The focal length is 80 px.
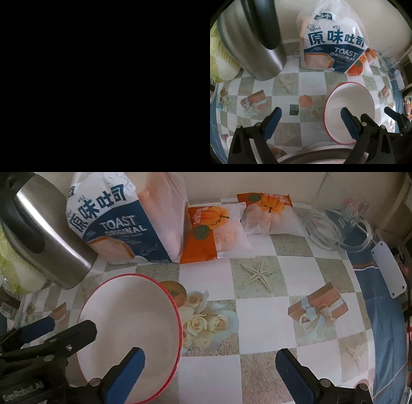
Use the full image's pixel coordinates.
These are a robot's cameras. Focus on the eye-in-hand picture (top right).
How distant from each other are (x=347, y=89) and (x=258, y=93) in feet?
0.691

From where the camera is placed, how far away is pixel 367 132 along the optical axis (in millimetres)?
50

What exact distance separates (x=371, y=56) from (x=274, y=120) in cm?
32.8

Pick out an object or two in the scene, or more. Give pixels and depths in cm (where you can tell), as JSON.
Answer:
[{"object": "toast bag", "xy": [332, 41], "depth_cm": 10.4}, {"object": "cabbage", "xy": [217, 56]}, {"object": "steel kettle", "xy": [254, 41], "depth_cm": 8.6}]

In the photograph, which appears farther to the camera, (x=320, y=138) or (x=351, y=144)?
(x=320, y=138)

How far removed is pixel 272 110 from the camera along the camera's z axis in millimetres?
161

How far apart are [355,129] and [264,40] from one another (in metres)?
0.134

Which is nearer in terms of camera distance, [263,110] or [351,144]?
[351,144]

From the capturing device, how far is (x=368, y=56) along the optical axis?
0.206m

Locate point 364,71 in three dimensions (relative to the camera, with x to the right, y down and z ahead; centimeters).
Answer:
(16.5, -4.7, 19.4)

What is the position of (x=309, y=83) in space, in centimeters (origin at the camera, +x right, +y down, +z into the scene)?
(-0.2, -0.8, 19.0)

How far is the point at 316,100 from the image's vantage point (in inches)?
6.98

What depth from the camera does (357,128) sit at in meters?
0.060

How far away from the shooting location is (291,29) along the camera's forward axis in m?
0.202

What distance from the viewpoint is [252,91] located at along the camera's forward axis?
171 mm

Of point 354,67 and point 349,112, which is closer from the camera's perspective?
point 349,112

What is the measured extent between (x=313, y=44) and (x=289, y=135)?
0.191 m

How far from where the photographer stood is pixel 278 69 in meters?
0.182
